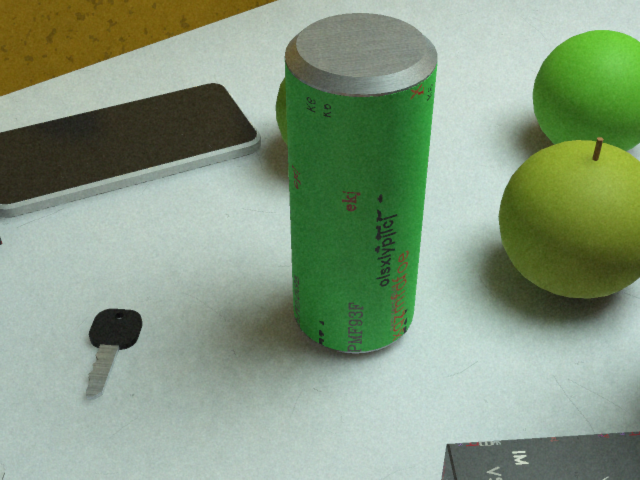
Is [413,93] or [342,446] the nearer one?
[413,93]

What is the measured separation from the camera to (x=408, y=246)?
0.34m

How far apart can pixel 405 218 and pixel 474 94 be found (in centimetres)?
22.3

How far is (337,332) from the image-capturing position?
363 mm

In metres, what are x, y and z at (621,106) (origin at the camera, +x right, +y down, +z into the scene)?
(0.148, -0.066, 0.435)

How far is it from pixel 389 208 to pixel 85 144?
0.22m

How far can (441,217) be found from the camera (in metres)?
0.44

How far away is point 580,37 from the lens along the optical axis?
17.79 inches

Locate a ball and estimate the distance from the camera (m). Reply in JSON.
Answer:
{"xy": [591, 90], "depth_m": 0.435}

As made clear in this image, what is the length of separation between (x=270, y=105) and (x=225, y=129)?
44 mm

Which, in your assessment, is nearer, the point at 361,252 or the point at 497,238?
the point at 361,252

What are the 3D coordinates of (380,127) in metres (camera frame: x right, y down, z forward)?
(0.020, -0.038, 0.297)

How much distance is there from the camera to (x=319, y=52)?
0.30 meters

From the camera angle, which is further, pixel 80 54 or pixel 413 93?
pixel 80 54

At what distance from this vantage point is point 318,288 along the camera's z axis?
352 mm

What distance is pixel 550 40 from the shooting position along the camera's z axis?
0.58 m

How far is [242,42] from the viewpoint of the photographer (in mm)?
579

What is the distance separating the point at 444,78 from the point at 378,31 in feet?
0.79
